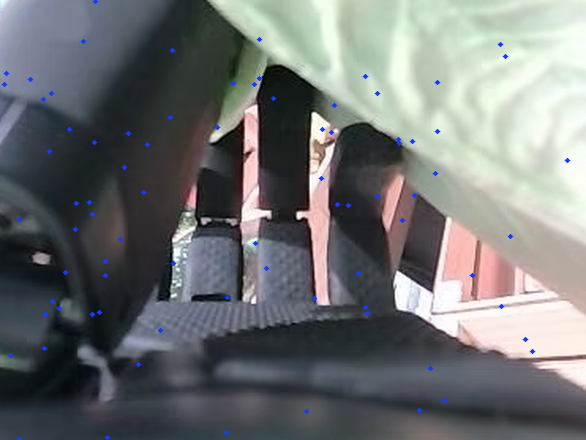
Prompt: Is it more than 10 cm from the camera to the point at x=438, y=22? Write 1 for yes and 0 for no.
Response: 0

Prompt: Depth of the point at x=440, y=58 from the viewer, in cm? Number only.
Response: 7.7

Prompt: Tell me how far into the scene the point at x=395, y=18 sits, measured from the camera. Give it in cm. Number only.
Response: 7.5

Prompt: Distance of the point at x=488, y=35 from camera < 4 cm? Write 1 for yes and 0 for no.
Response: 0

